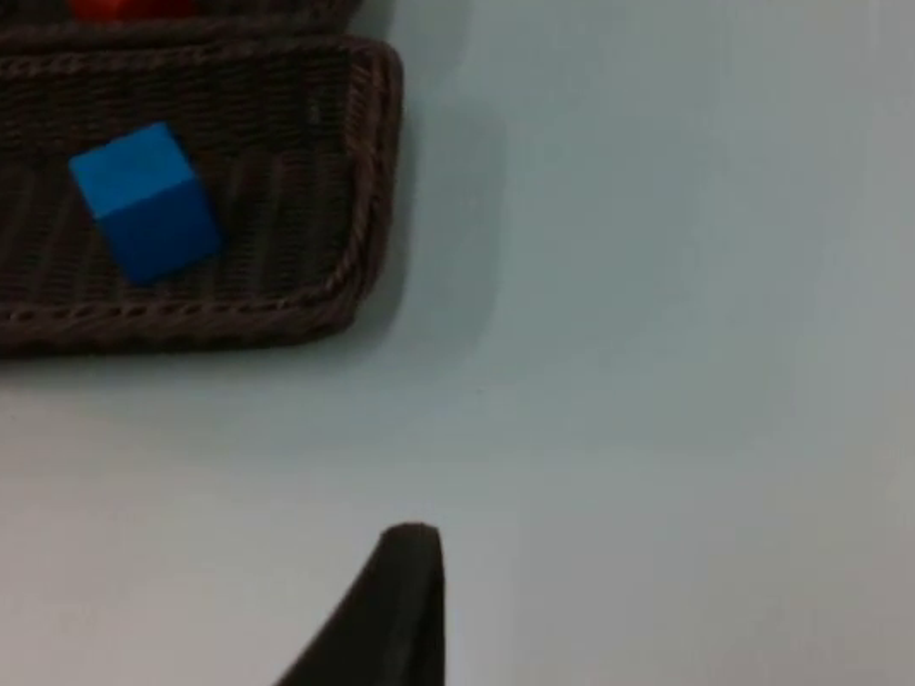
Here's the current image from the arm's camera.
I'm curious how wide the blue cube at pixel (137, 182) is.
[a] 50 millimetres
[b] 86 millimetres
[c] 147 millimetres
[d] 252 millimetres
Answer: [a] 50 millimetres
